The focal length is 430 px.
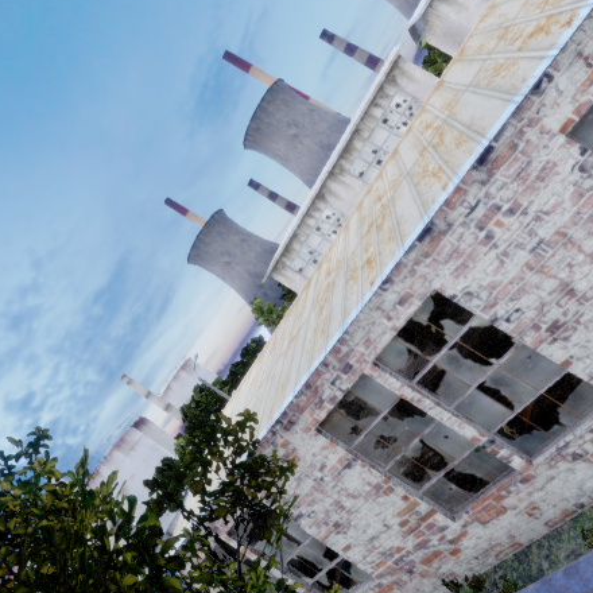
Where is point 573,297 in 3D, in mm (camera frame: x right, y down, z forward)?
(3853, -8, 6540)

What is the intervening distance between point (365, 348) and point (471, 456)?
19.1 feet

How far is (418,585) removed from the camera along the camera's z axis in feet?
31.8

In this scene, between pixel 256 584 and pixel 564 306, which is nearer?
pixel 256 584

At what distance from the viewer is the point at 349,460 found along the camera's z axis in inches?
344

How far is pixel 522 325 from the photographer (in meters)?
6.87

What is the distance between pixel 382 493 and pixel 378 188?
700 centimetres

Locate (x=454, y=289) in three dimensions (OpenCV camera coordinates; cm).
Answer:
(237, -13, 686)

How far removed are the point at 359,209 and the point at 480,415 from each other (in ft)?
19.7

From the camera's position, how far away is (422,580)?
31.5 feet

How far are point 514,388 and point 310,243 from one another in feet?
107

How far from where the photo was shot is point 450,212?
6405 millimetres

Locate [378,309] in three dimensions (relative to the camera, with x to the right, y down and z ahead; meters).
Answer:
(1.30, 0.20, 7.28)

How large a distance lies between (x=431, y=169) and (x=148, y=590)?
275 inches

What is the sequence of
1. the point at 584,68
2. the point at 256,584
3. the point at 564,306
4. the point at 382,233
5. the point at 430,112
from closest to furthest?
the point at 256,584 → the point at 584,68 → the point at 564,306 → the point at 382,233 → the point at 430,112

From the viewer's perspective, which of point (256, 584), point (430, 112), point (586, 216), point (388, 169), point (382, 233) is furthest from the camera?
point (388, 169)

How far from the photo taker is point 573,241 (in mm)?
6235

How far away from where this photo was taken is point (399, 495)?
8.80m

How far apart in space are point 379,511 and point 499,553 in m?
2.23

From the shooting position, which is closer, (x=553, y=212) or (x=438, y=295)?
(x=553, y=212)

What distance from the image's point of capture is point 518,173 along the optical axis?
6022 millimetres

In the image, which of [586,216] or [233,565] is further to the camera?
[233,565]

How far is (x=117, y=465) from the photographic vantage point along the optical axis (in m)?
72.7
